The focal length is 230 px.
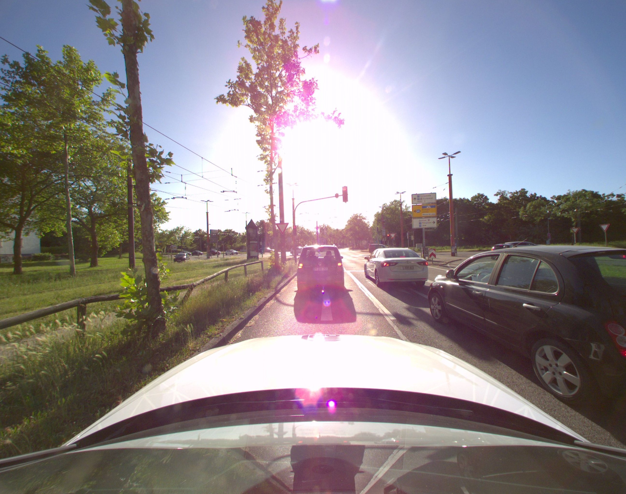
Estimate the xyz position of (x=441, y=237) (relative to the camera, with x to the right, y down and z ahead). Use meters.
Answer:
(35.02, -2.13, 66.05)

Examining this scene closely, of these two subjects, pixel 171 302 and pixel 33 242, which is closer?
pixel 171 302

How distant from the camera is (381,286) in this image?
8.82m

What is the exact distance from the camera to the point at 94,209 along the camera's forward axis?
26344 mm

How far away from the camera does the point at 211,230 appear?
54.2 m

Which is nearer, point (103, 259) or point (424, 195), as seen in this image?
point (424, 195)

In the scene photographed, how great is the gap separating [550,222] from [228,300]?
3055 inches

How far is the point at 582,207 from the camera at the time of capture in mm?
30940

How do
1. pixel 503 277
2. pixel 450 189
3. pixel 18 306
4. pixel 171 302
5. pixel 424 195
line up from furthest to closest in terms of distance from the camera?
pixel 450 189 > pixel 424 195 > pixel 18 306 > pixel 171 302 > pixel 503 277

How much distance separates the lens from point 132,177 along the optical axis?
12.2 feet

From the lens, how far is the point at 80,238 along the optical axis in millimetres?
35103

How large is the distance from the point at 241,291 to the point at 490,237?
72322mm

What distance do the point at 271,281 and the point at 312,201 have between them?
33.8 feet

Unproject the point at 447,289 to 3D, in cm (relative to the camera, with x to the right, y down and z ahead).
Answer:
(242, 81, 437)

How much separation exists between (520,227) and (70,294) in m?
80.1

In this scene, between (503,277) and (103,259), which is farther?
(103,259)

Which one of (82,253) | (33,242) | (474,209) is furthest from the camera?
(474,209)

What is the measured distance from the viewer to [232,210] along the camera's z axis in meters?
22.4

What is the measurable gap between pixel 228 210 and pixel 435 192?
1975cm

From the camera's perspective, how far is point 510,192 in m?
62.0

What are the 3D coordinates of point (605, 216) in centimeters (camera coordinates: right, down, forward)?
(5992, -607, 4872)

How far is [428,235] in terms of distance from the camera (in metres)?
71.4

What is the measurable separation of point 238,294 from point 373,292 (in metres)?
4.26
